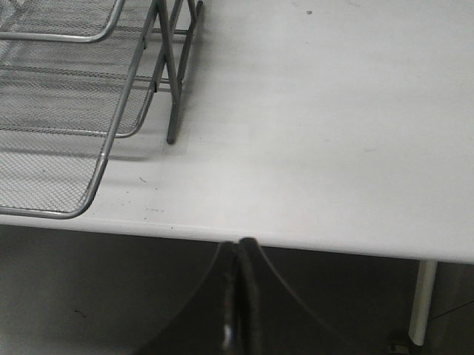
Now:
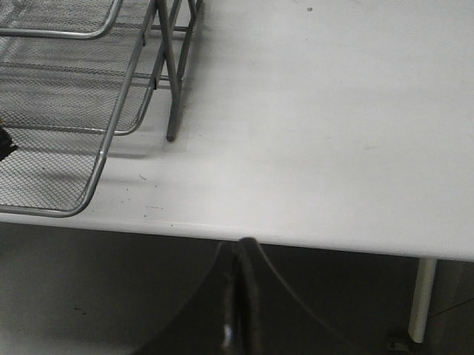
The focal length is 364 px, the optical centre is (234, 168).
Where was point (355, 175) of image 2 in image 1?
[355, 177]
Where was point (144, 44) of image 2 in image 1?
[144, 48]
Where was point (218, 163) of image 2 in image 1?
[218, 166]
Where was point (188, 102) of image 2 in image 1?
[188, 105]
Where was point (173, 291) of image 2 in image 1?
[173, 293]
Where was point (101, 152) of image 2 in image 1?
[102, 154]
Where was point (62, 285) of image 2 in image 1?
[62, 287]
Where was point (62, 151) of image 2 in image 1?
[63, 153]
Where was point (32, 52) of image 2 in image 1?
[33, 55]
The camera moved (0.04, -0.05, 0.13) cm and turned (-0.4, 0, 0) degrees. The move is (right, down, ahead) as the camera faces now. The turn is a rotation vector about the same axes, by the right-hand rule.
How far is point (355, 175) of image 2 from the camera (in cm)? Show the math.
Same point in image 1: (355, 177)
Lens distortion: small
Corrected for the turn = (355, 177) rotated by (0.4, 0, 0) degrees = (355, 174)
Disparity in y = 174 - 175 = -1 px, too small to triangulate
Depth: about 42.0 cm
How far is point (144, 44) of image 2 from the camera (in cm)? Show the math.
Same point in image 1: (144, 48)
Lens distortion: small
Corrected for the turn = (144, 48) rotated by (0.4, 0, 0) degrees = (144, 45)
Disparity in y = 45 - 44 = 1 px, too small to triangulate
Depth: about 35.5 cm
